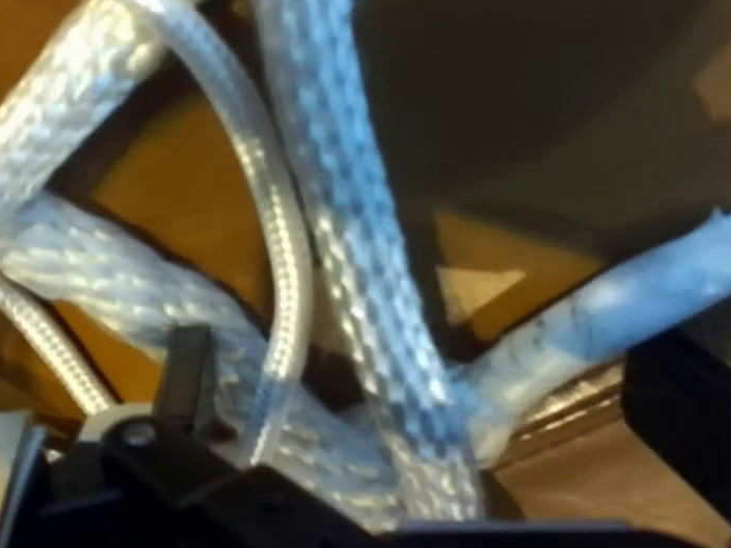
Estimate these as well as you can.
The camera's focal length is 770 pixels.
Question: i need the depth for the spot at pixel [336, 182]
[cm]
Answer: Looks like 13.1 cm.

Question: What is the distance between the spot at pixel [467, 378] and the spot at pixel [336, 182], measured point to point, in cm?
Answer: About 5.0 cm apart.

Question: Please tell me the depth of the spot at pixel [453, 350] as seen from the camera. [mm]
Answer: About 160 mm.

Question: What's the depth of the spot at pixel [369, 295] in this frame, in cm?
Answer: It's 13.8 cm away.

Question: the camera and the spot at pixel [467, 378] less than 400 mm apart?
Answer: Yes

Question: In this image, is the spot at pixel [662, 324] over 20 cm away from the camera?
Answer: No

